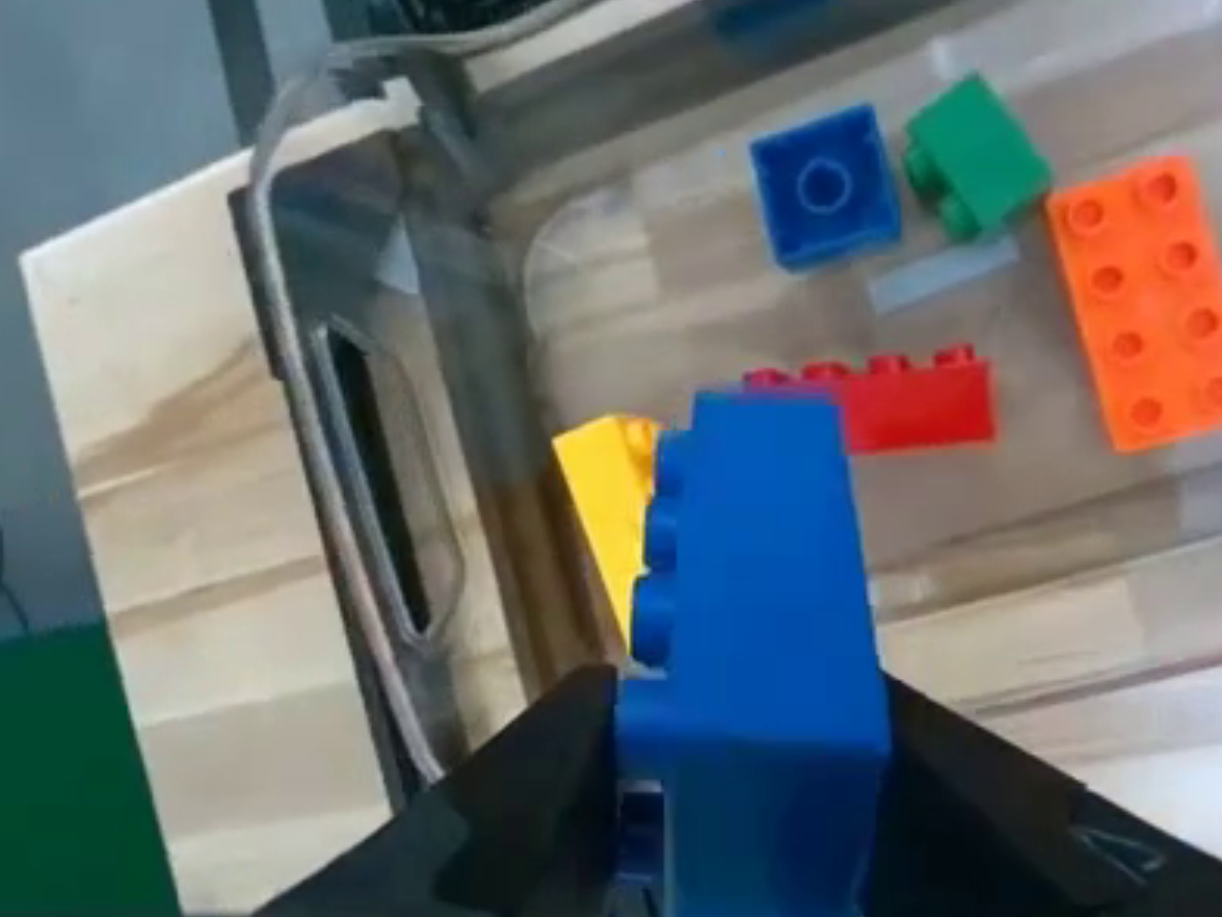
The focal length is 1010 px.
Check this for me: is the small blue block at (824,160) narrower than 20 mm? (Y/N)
N
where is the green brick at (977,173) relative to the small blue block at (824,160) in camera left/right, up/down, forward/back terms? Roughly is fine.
32 mm to the right, 9 mm down, 17 mm back
